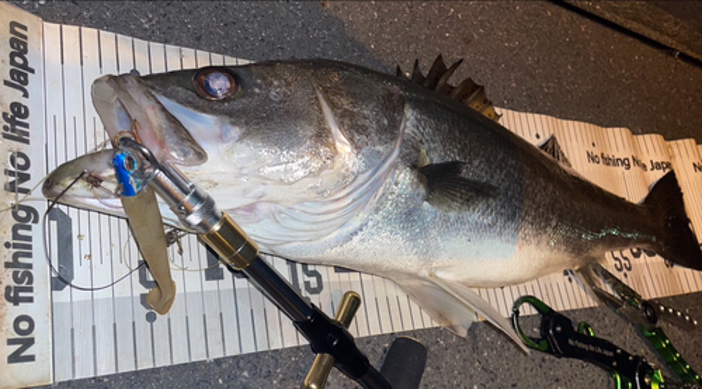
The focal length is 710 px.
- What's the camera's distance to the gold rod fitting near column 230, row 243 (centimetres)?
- Roughly 38.4 centimeters
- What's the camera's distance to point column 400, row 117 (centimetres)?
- Roughly 47.3 centimeters
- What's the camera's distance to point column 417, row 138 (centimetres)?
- Roughly 47.6 centimeters
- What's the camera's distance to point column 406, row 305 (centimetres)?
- Roughly 56.1 centimeters
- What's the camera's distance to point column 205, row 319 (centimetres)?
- Roughly 46.9 centimeters
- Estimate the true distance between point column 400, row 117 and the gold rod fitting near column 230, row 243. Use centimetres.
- Roughly 15.4 centimeters
